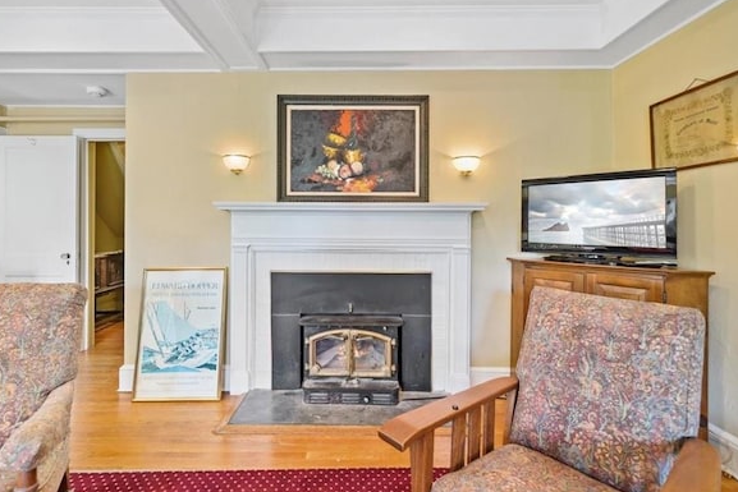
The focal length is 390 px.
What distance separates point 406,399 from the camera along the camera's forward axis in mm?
2930

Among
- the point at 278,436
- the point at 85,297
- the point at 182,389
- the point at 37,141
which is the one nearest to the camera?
the point at 85,297

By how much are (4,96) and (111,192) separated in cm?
175

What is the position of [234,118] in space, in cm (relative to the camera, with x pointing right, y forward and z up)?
(-107, 306, 102)

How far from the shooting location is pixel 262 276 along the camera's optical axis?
9.99ft

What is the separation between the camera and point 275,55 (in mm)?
2828

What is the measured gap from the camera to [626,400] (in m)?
1.41

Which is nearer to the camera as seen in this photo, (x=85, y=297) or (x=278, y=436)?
(x=85, y=297)

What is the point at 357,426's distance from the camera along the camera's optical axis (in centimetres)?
254

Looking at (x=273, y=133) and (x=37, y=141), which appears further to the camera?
(x=37, y=141)

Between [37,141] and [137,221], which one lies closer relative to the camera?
[137,221]

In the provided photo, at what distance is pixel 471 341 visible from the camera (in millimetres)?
3153

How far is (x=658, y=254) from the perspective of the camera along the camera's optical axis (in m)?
2.31

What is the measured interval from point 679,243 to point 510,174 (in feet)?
3.80

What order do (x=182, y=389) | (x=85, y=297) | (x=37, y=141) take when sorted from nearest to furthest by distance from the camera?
(x=85, y=297), (x=182, y=389), (x=37, y=141)

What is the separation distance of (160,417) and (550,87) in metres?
3.79

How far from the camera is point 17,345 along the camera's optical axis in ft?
5.11

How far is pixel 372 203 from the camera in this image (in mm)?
2967

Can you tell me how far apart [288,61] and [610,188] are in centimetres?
240

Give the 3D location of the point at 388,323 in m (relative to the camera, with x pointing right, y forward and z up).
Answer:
(0.14, 3.00, -0.60)

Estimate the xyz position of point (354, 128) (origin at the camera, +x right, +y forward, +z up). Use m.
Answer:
(-0.12, 3.07, 0.93)

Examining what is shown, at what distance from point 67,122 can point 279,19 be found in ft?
8.62

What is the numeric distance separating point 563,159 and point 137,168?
3363 mm
